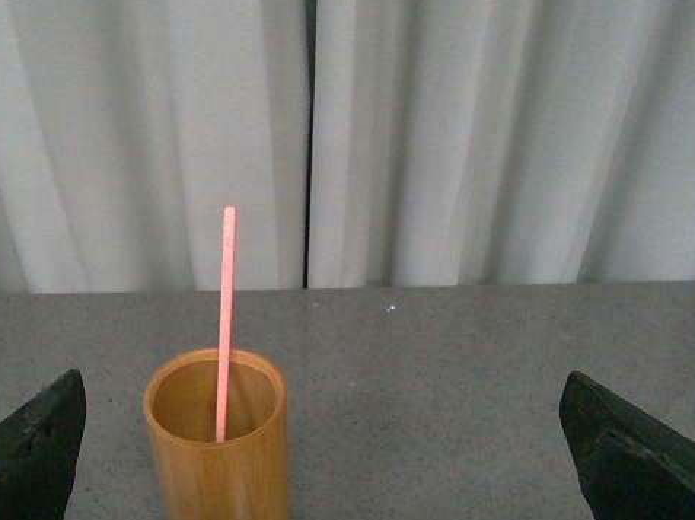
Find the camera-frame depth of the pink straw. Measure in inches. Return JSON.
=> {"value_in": 14.0}
